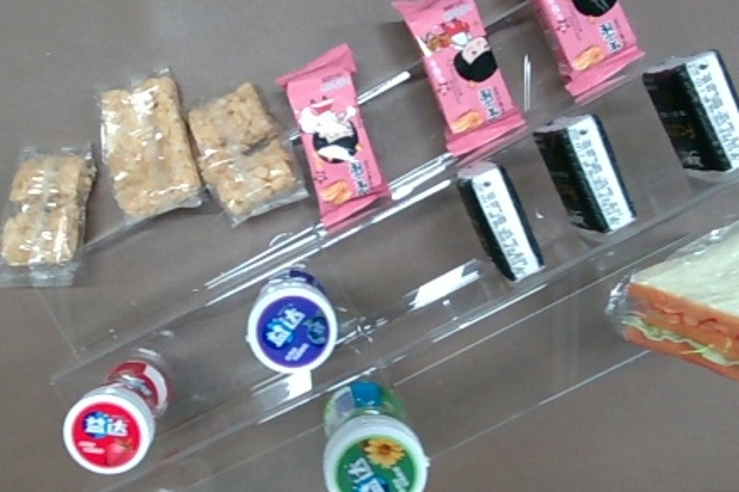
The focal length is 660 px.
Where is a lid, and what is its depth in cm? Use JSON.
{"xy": [375, 460], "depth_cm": 34.8}
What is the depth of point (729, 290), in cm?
35.1
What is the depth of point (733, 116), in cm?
39.7
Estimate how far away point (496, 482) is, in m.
0.594
